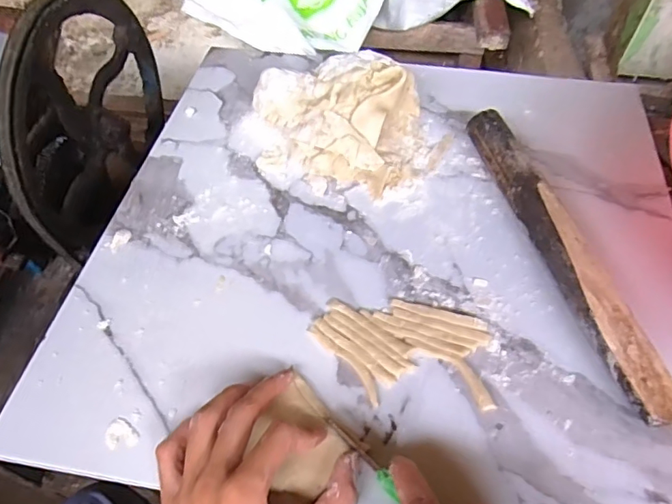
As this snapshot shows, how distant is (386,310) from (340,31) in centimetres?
75.4

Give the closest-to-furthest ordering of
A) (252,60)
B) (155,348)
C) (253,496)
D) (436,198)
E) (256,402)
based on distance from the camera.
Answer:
(253,496), (256,402), (155,348), (436,198), (252,60)

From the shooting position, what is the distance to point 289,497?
0.314 m

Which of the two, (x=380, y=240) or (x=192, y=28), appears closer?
(x=380, y=240)

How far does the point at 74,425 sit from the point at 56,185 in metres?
0.268

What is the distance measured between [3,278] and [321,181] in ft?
1.611

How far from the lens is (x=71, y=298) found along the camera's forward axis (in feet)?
1.329

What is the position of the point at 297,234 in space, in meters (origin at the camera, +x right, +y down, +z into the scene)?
(-0.034, -0.014, 0.446)

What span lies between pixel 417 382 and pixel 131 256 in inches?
10.18

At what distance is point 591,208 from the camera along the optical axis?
0.467m

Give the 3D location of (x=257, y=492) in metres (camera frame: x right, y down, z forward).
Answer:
(-0.042, 0.130, 0.270)

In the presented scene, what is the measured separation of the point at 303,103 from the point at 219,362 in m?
0.262

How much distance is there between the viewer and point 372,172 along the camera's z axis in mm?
481

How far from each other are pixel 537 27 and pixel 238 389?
1053 mm

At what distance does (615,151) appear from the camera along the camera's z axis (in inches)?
20.07

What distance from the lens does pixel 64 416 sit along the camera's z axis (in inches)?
13.70

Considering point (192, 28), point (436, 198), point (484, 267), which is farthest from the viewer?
point (192, 28)

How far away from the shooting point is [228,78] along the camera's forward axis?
23.44 inches

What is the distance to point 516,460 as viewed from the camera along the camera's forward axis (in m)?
0.325

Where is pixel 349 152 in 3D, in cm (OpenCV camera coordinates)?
(1.3, -9.1, 47.6)

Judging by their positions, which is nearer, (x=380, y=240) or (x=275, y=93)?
(x=380, y=240)

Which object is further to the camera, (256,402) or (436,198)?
(436,198)

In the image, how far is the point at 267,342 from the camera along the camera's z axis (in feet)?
1.251
